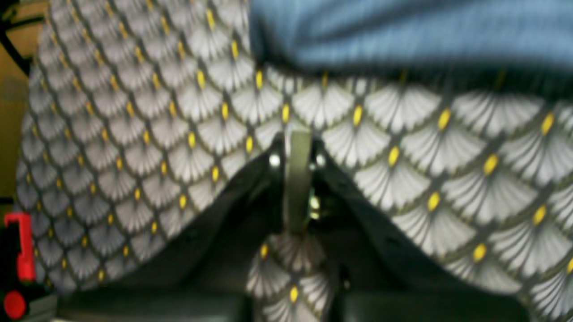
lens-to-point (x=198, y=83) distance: 16 centimeters.
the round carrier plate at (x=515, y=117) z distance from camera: Not in this picture.
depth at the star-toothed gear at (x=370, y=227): Not visible.
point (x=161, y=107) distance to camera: 16 centimeters.
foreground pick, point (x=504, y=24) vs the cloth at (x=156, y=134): Point (x=504, y=24).
